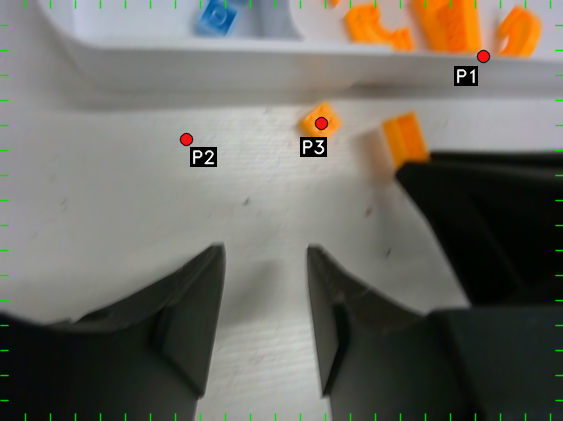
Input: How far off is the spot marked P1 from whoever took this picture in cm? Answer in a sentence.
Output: I'd say 16.7 centimetres.
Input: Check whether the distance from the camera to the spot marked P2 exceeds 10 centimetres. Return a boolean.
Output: true
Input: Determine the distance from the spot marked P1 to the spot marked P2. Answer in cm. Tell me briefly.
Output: About 15.0 centimetres apart.
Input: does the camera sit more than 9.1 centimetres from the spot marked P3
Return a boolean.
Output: true
